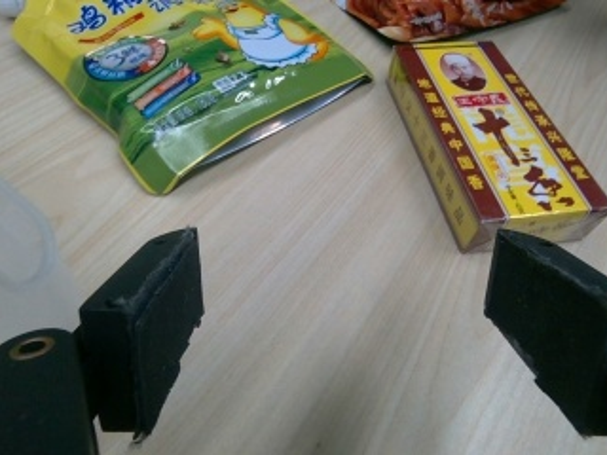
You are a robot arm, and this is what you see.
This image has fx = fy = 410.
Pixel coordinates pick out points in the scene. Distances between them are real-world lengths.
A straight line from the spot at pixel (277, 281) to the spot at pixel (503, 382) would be 9.0 cm long.
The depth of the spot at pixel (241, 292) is 16.1 cm.
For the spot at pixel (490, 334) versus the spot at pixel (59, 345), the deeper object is the spot at pixel (490, 334).
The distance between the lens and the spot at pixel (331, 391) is 14.1 cm.
